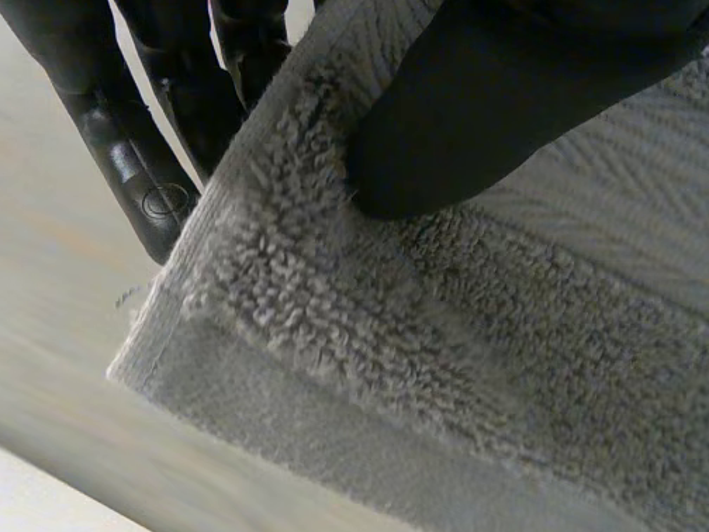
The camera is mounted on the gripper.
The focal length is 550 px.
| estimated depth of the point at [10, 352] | 53.6 cm |
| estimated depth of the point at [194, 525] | 56.9 cm |
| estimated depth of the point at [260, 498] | 57.6 cm |
